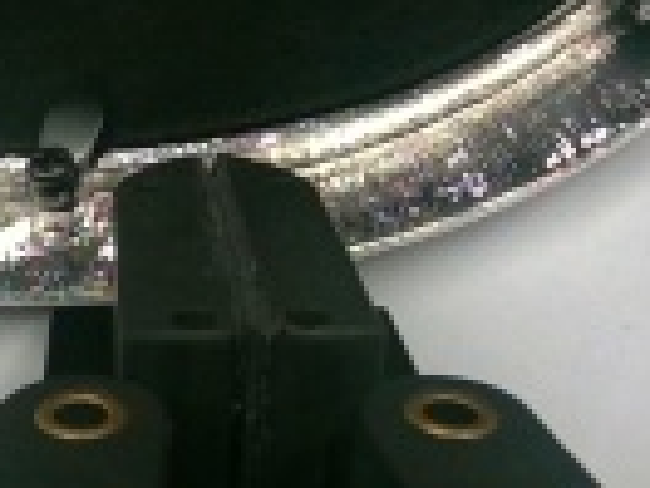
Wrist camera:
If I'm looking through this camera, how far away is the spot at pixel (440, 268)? 0.117 m.
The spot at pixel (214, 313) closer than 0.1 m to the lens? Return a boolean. True
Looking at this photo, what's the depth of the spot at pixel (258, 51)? 0.108 m.
